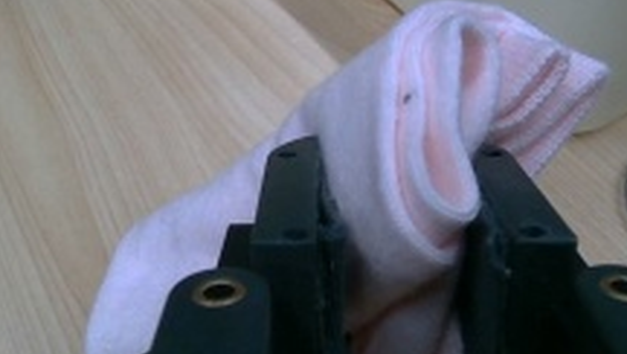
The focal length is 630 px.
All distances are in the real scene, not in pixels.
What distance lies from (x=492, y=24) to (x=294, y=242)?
4.7cm

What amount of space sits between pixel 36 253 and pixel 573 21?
0.182 m

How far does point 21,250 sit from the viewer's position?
0.200m

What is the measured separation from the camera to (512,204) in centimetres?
7.7

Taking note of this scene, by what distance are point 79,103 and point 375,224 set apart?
0.601 feet

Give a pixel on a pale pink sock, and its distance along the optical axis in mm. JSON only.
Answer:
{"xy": [399, 190], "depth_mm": 83}

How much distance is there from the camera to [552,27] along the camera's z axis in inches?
7.82

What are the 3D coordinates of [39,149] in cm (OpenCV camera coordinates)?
(-9.6, -1.0, 22.3)

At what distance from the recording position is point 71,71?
24.6 cm

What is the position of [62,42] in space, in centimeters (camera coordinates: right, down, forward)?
(-10.2, -5.5, 25.6)

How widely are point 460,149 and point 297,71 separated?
0.175 m

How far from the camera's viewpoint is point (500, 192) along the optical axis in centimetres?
8.0

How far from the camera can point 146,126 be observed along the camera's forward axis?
0.232 metres

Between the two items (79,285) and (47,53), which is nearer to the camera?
(79,285)

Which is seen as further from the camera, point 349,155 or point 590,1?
point 590,1

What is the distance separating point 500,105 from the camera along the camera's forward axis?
0.311ft

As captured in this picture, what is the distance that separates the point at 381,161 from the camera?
0.084 meters

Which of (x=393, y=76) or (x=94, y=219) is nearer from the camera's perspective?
(x=393, y=76)
